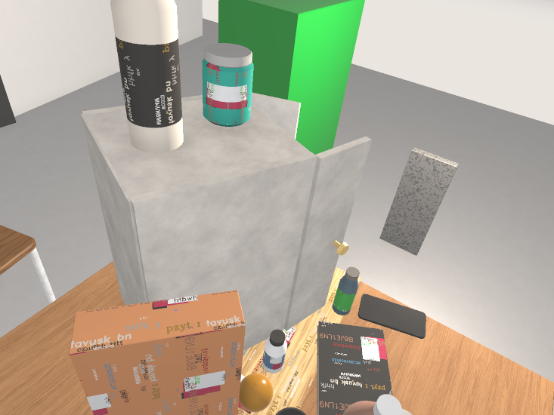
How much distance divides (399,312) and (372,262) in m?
1.365

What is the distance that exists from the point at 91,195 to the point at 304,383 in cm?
215.1

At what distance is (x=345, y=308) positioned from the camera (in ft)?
3.013

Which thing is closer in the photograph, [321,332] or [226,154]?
[226,154]

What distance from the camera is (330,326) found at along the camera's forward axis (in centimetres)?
88.5

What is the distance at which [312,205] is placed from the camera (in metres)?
0.659

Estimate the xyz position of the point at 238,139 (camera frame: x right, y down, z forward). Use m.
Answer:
(-0.061, -0.108, 0.620)

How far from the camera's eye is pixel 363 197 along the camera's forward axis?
110.22 inches

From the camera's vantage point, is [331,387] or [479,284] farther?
[479,284]

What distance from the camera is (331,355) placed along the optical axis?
829 mm

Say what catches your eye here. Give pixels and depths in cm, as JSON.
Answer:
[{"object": "book", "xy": [349, 369], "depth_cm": 80.7}, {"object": "jar", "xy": [227, 84], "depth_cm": 59.8}, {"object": "bottle", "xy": [346, 291], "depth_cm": 88.2}, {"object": "box", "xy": [162, 364], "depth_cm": 52.9}]

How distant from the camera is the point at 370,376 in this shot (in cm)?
79.8

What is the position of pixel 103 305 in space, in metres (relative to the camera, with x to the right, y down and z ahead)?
(-0.390, 0.223, 0.891)

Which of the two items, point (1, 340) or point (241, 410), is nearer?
point (241, 410)

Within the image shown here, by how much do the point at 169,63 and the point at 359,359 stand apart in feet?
2.221

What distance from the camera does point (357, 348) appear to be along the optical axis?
2.775 ft

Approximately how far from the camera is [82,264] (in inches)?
81.17

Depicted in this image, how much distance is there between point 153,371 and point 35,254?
1.295 meters
